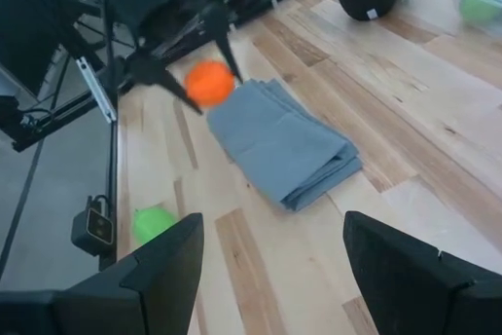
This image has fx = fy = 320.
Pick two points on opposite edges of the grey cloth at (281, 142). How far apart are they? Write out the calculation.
Real span ~ 11.3 cm
Edges: (245, 174), (312, 116)
Span in the image = sqrt((312 - 245)**2 + (174 - 116)**2) = 89 px
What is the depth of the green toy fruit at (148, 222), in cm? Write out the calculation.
Real span ~ 4.6 cm
Edges: (133, 232), (167, 211)
Span in the image = sqrt((167 - 133)**2 + (232 - 211)**2) = 40 px
Depth = focal length * real span / span in the image = 320 * 4.6 / 40 = 36.8 cm
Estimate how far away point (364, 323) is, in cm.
25.6
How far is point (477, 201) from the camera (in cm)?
28.1
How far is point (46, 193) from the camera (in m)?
2.32
